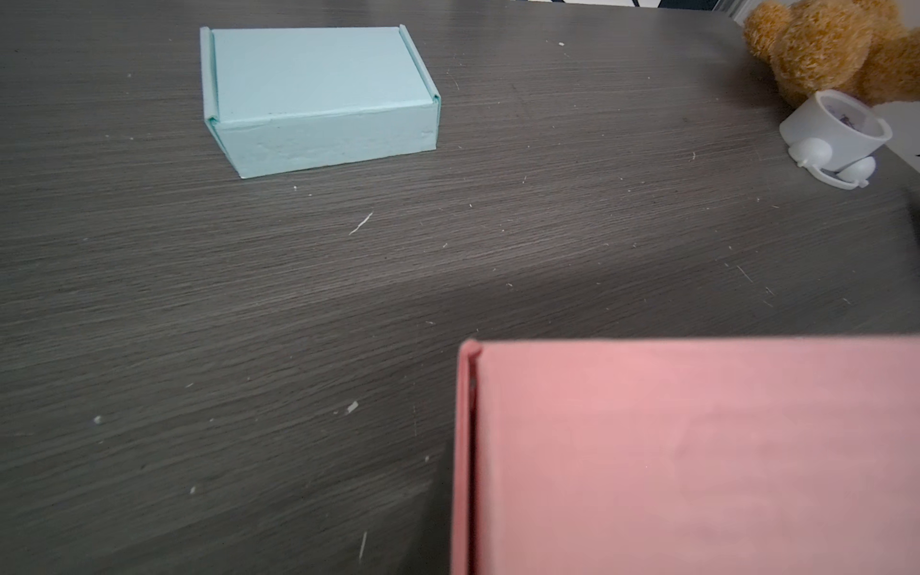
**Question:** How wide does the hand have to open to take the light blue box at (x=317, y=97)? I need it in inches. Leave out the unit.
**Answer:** 4.3

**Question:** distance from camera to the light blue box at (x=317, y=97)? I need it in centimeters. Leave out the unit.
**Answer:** 22.4

